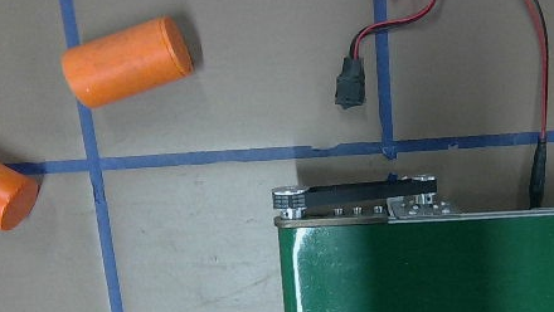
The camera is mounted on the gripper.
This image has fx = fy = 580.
Please work out how wide the plain orange cylinder at pixel column 115, row 67 is.
4.4 centimetres
If you measured the plain orange cylinder at pixel column 115, row 67 with a tape, what would you get along its longest side?
8.7 centimetres
